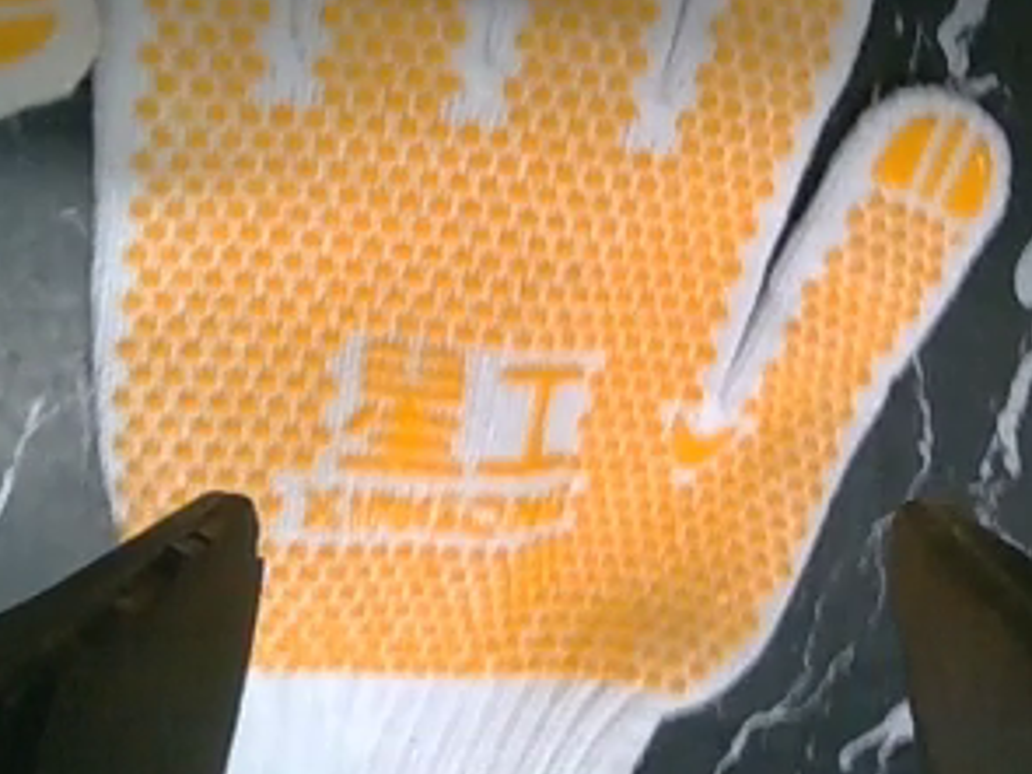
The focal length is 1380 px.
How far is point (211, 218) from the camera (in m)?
0.189
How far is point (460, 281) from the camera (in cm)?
20.2
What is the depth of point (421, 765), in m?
0.231
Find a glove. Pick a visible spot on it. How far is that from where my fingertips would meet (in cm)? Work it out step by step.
Where the fingertips would meet: at (571, 528), depth: about 14.9 cm
Glove: at (470, 82), depth: about 19.1 cm
Ahead = object depth - fingertip depth = 19.1 - 14.9 = 4.2 cm
Right of the fingertips: about -1.4 cm
Down from the fingertips: about -5.7 cm
Distance = sqrt(ahead^2 + right^2 + down^2) = sqrt(4.2^2 + (-1.4)^2 + (-5.7)^2) = 7.2 cm
